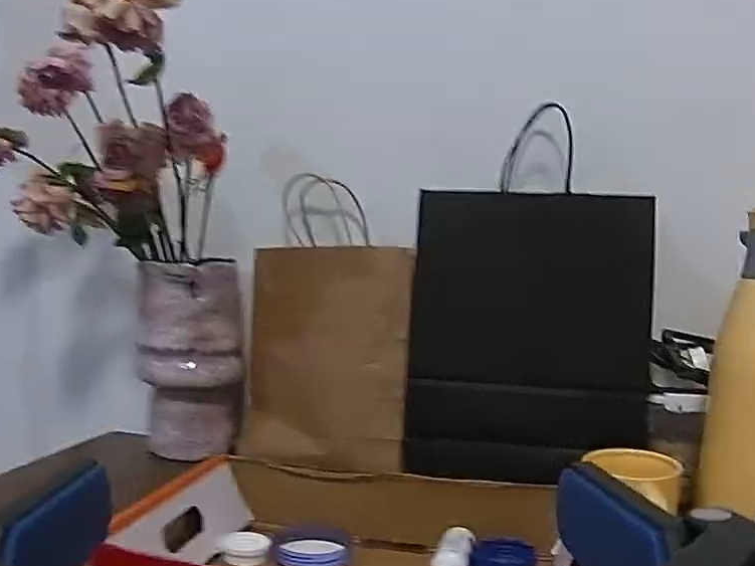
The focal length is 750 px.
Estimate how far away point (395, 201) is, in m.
0.889
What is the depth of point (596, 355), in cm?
72.0
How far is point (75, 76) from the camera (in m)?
0.739
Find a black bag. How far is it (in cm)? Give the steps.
Position in the image: (532, 291)
Edges: (413, 286), (652, 299)
Apparent size = √((652 − 413)² + (299 − 286)²) = 239 px
Actual size ≈ 24.9 cm
Depth = focal length × actual size ÷ apparent size = 750 × 24.9 ÷ 239 = 78.1 cm
